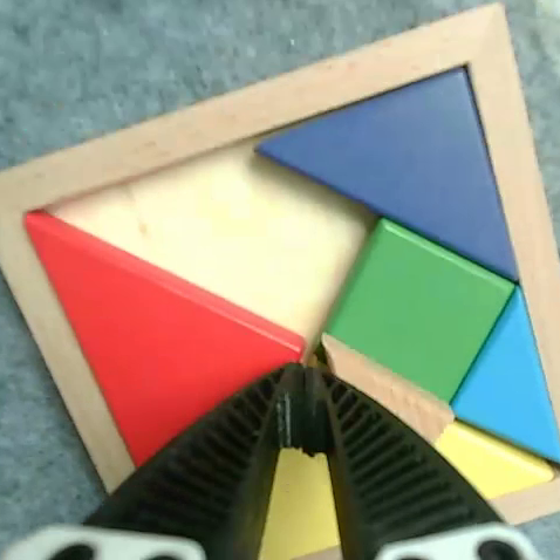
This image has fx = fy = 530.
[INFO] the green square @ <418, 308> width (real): 4 cm
